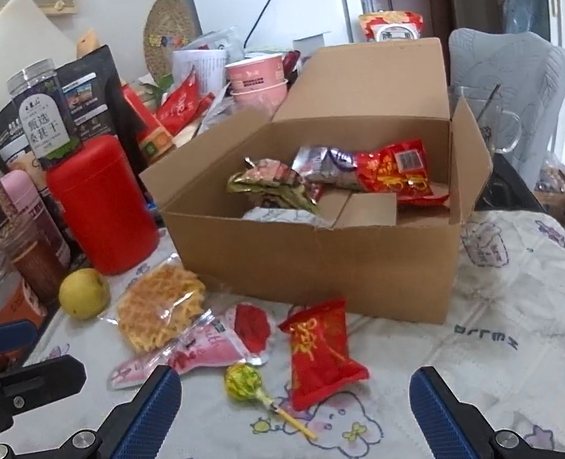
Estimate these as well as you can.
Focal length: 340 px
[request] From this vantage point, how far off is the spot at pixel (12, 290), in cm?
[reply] 26.7 cm
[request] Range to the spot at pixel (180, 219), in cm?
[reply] 26.4 cm
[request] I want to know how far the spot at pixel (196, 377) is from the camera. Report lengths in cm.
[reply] 22.9 cm
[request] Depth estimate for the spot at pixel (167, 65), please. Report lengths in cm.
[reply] 65.6 cm
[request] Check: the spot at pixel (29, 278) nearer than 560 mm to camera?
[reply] yes
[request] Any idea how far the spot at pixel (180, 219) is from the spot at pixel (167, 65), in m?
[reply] 0.560 m
